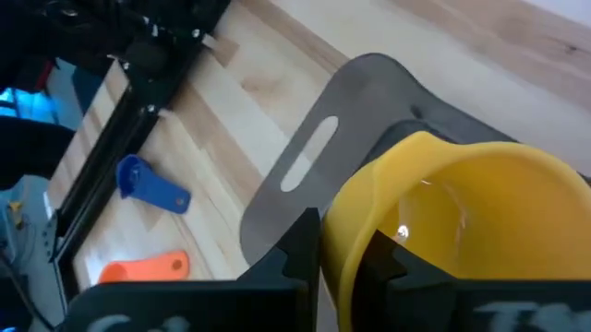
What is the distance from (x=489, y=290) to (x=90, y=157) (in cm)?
53.5

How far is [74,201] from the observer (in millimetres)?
463

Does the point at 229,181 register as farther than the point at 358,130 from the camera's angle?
Yes

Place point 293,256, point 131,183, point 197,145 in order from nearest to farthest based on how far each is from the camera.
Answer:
point 293,256
point 197,145
point 131,183

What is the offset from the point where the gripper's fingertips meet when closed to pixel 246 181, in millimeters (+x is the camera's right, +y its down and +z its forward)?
(-62, -7, 186)

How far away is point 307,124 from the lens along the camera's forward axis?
0.870 ft

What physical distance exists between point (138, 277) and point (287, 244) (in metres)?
0.322

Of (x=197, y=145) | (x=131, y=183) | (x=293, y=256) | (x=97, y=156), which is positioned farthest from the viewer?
(x=97, y=156)

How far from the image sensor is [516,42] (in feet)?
0.612

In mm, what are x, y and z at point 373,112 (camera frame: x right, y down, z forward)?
(58, -44, 233)

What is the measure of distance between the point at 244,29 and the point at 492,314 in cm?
35.0

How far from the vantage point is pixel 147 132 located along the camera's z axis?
0.401 m

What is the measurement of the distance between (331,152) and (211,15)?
23.2cm

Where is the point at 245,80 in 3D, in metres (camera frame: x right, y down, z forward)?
(-0.056, -0.094, 0.316)

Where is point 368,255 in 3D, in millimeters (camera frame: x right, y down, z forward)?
(16, 20, 70)

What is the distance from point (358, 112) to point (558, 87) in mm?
123

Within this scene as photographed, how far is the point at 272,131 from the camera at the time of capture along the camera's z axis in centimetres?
28.6

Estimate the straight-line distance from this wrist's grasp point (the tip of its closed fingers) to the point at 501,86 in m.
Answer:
0.159

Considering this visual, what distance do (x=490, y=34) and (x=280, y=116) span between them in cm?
17.3

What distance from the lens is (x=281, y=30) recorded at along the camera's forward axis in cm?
29.9

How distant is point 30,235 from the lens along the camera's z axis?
2.793 m

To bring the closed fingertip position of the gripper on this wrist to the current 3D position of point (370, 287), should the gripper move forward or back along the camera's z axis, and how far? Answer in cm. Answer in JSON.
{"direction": "back", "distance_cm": 4.4}

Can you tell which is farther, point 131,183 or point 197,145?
point 131,183

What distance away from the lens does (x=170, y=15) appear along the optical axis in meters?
0.350

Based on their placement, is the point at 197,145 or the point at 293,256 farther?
the point at 197,145

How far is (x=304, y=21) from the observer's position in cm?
28.4

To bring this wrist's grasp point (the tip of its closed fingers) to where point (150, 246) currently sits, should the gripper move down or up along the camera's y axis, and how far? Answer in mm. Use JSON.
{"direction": "down", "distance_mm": 77}
